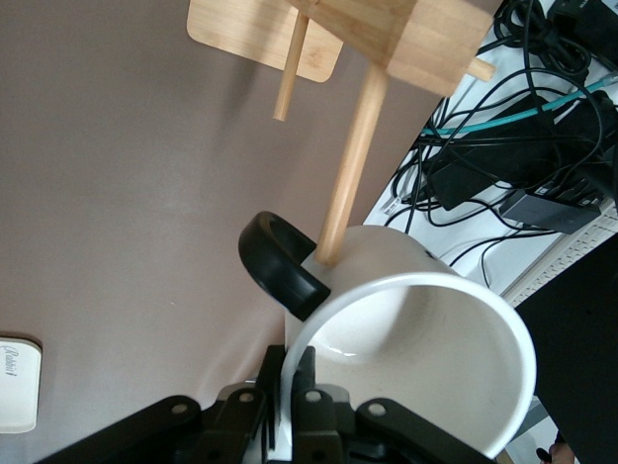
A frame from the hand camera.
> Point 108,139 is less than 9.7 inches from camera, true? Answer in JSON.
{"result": false}
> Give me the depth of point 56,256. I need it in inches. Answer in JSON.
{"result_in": 21.2}
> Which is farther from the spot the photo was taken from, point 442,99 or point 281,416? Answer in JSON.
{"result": "point 442,99"}
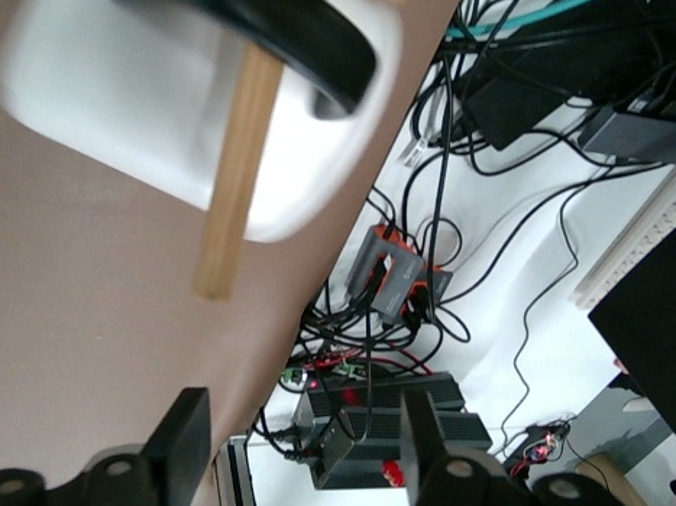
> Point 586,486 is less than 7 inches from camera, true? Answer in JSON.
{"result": true}
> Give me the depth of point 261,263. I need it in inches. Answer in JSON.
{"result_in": 23.9}
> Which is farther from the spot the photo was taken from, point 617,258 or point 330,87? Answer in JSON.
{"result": "point 617,258"}
